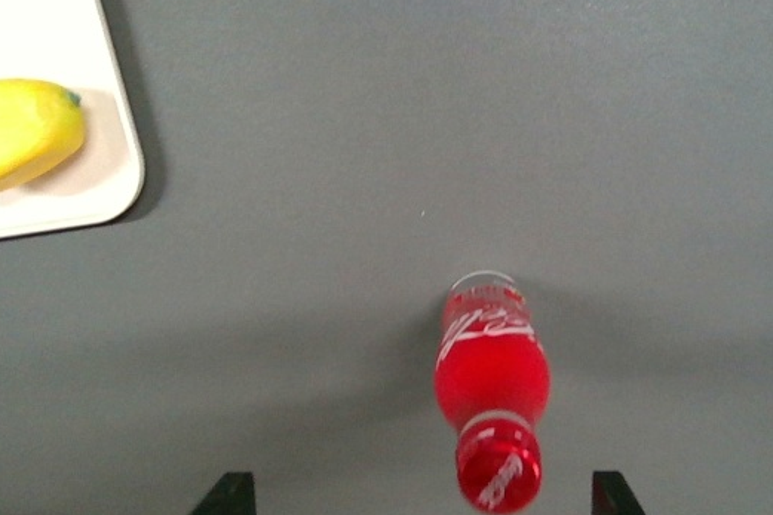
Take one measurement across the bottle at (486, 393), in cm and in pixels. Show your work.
Actual size ≈ 4.7 cm
Edge pixels: (435, 393), (548, 393)
Apparent size = 548 − 435 = 113 px
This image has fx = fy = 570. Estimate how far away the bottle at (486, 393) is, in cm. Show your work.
Depth = focal length × actual size ÷ apparent size = 570 × 4.7 ÷ 113 = 23.7 cm
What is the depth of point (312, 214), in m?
0.337
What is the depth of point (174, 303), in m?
0.351
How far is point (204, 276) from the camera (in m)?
0.346
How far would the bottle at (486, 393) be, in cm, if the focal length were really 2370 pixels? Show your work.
Depth = focal length × actual size ÷ apparent size = 2370 × 4.7 ÷ 113 = 98.6 cm
